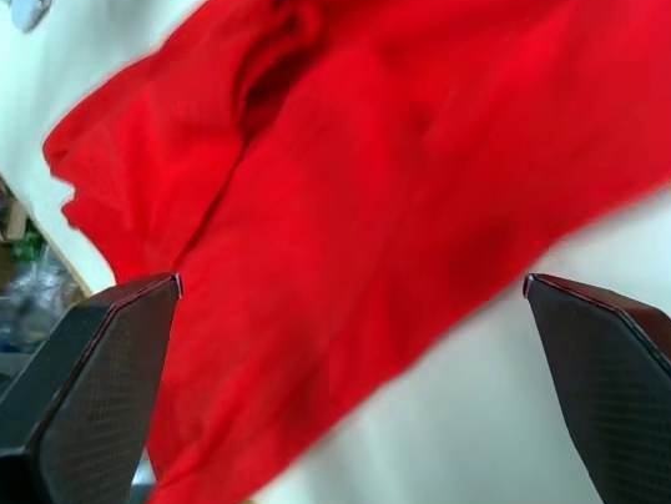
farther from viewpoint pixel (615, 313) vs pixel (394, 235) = Pixel (394, 235)
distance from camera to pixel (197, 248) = 7 inches
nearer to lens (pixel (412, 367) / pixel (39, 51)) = Pixel (412, 367)
